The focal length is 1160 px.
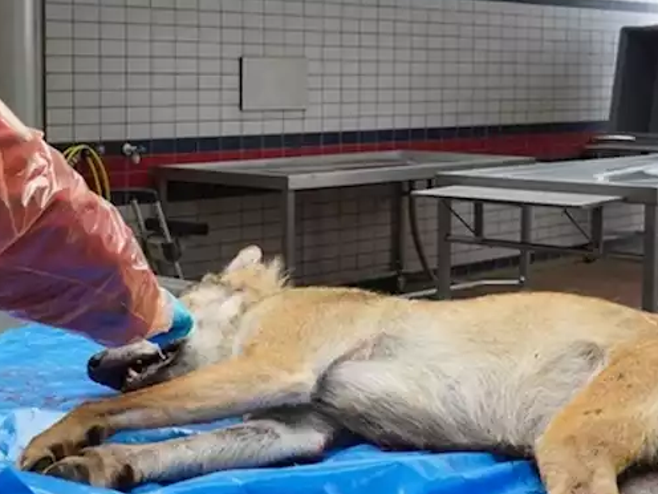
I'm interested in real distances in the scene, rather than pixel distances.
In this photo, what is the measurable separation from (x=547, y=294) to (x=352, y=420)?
44 cm

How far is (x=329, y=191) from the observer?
6256 millimetres

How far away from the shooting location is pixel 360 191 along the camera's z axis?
6510 mm

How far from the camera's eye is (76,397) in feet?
6.14

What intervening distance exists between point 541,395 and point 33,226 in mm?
797

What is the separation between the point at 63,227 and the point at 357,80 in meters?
5.15

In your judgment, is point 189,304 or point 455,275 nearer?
point 189,304

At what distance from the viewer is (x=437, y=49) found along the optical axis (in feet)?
22.8

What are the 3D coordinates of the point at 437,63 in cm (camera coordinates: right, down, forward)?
(63, -108, 696)

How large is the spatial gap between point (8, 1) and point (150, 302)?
3.04 meters

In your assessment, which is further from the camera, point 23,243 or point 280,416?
point 280,416

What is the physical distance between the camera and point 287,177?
4960 millimetres

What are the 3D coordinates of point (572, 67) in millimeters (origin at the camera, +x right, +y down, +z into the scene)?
(1624, -1217, 8098)

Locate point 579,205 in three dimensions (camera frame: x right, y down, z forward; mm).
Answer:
(909, -155, 4427)

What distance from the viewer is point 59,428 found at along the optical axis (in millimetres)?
1586

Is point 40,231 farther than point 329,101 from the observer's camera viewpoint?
No

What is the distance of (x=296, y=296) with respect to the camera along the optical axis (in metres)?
2.03

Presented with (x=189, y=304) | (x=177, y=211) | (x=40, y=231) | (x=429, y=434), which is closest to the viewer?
(x=40, y=231)

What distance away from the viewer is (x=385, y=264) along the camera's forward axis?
6760 mm

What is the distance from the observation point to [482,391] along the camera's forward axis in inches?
69.2

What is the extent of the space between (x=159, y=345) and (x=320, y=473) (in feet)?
1.65

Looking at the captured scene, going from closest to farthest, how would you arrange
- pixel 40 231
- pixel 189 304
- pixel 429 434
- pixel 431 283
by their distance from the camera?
pixel 40 231, pixel 429 434, pixel 189 304, pixel 431 283

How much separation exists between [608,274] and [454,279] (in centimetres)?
119
